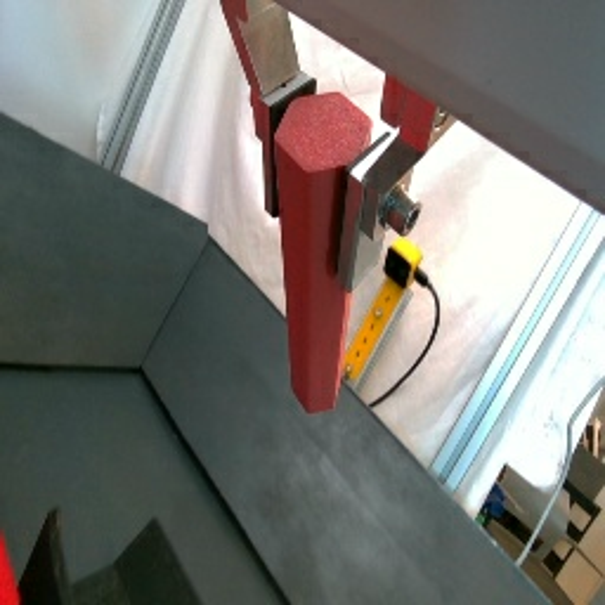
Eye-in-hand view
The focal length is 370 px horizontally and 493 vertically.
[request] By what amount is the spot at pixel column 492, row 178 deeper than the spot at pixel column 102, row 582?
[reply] 28.2 cm
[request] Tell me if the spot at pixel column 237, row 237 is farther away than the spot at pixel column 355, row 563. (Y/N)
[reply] Y
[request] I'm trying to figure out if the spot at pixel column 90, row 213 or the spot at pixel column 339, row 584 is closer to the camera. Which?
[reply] The spot at pixel column 339, row 584
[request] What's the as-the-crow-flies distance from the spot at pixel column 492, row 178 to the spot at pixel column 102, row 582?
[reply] 61.9 cm
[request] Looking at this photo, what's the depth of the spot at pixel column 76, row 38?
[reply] 87.2 cm
